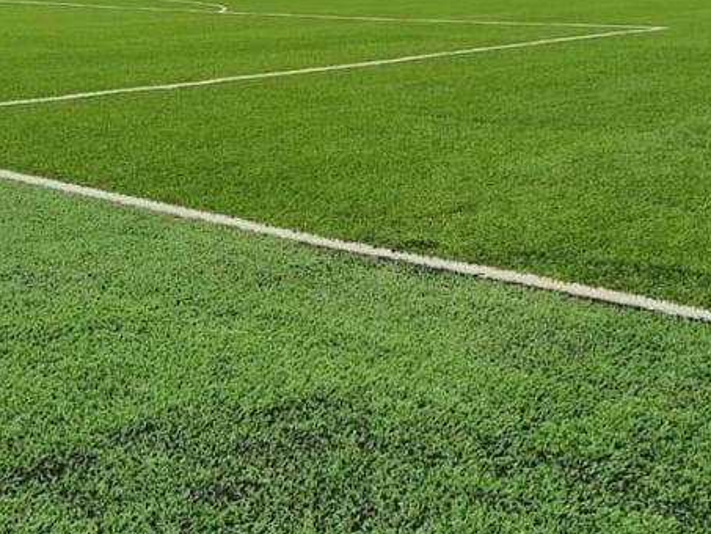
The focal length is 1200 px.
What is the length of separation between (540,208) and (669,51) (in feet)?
23.3

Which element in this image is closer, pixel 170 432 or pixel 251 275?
pixel 170 432

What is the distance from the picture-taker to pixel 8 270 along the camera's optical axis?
397cm

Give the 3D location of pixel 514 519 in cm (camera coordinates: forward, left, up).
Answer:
(237, -31, -49)

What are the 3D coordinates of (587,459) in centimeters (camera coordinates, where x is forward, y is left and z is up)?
(262, -50, -41)

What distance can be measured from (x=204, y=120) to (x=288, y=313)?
152 inches

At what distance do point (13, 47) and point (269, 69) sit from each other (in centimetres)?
377

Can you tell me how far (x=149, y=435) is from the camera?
8.96 feet

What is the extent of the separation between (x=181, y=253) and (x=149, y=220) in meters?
0.54

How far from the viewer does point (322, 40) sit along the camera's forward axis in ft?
43.1

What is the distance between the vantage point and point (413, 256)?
13.7 ft

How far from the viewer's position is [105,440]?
8.87 ft

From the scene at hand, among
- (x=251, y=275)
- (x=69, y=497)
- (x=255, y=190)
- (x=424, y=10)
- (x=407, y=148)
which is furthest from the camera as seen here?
(x=424, y=10)

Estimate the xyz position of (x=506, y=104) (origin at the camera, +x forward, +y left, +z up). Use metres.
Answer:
(7.73, -0.97, 1.05)

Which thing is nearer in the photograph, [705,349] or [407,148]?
[705,349]

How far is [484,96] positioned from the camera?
8.14 metres

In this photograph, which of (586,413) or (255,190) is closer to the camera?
(586,413)

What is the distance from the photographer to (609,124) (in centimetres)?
685

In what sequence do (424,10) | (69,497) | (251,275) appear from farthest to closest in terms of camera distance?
(424,10), (251,275), (69,497)

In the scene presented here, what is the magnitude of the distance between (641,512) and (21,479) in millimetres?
1266

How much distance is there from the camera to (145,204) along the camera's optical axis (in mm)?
4972

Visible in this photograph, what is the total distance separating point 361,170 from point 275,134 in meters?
1.17

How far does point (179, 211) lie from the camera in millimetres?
4857
